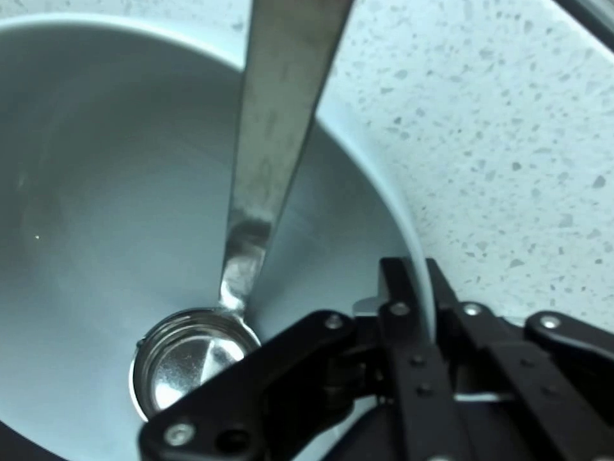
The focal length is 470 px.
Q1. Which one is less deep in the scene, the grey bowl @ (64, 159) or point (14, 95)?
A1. Point (14, 95)

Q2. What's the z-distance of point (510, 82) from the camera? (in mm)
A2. 152 millimetres

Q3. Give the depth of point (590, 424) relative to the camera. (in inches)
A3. 2.9 inches

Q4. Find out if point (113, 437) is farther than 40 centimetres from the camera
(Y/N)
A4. N

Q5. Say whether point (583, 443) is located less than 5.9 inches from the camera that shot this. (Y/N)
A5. Y

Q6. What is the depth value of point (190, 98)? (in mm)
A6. 162 millimetres

